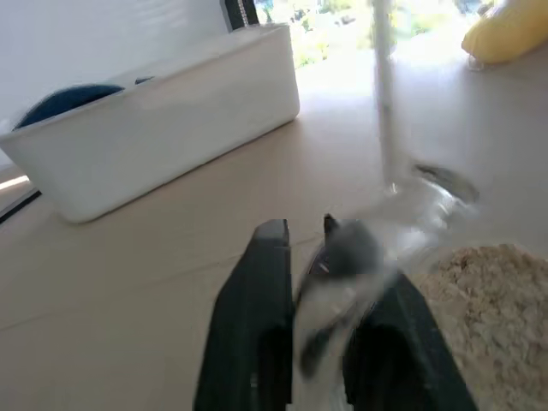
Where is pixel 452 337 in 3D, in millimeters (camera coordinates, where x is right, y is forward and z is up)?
(59, 114, -44)

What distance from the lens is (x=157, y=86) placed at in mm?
243

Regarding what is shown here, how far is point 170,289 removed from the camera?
0.17 m

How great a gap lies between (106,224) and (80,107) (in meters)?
0.09

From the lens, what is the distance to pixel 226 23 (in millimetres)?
618

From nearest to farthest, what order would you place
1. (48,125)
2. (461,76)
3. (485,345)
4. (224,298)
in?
(224,298) → (485,345) → (48,125) → (461,76)

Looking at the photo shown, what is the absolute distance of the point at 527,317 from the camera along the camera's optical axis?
112 millimetres

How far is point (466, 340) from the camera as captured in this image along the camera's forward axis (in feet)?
0.37

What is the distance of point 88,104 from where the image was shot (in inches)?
8.88

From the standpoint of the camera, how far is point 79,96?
0.23m

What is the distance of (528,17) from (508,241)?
28.9cm

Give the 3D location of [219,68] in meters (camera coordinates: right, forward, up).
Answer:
(-0.044, 0.265, 0.108)

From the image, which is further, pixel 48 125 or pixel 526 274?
pixel 48 125

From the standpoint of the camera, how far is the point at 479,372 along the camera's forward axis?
104 mm

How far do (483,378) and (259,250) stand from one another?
8.4cm

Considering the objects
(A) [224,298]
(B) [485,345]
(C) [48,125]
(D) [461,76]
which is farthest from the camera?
(D) [461,76]

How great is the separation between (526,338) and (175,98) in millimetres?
246

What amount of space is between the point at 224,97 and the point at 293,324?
0.24m

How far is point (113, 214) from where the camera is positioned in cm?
26.4

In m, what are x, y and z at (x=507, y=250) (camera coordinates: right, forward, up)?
(0.090, 0.131, -0.017)

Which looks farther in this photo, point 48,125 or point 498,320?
point 48,125
